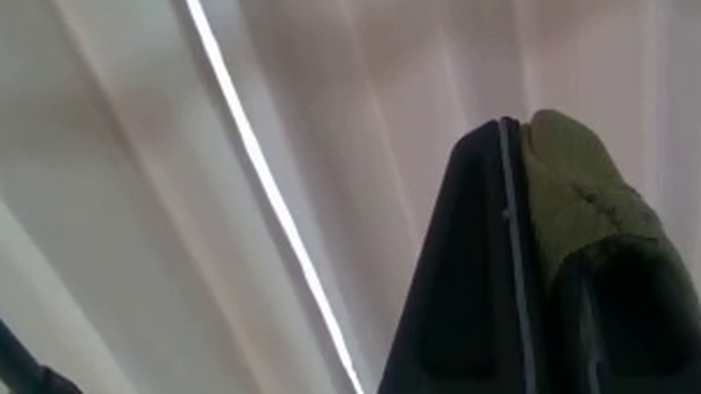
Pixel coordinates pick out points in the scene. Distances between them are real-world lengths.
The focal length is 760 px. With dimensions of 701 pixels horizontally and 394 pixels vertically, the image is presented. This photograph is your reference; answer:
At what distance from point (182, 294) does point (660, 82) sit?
21.65 inches

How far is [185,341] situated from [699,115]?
2.036 ft

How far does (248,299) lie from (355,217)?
0.607 feet

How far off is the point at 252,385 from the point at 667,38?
66.0 centimetres

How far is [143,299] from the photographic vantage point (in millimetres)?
835

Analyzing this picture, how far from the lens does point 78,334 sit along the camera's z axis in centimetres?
82.9

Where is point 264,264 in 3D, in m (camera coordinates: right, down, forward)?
(-0.085, 0.067, 0.788)

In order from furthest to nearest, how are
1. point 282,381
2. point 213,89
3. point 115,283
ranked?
point 282,381
point 115,283
point 213,89

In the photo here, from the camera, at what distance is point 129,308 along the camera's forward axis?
2.721ft

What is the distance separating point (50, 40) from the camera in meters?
0.659

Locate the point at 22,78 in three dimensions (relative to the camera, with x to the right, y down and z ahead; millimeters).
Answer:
(-267, -99, 662)

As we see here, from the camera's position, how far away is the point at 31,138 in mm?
689

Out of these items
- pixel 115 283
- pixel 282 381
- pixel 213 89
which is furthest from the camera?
pixel 282 381

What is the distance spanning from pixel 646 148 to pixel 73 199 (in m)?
0.544

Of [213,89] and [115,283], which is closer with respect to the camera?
[213,89]

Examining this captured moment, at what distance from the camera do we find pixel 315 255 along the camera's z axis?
2.572 ft

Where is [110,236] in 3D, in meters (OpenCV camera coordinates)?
(-0.230, 0.037, 0.778)

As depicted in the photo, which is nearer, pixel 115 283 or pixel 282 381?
pixel 115 283

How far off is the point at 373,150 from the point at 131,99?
22.2cm

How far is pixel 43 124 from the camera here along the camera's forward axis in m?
0.691

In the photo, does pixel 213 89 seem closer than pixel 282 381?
Yes

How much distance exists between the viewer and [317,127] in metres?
0.702

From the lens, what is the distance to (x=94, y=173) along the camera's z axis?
2.424ft
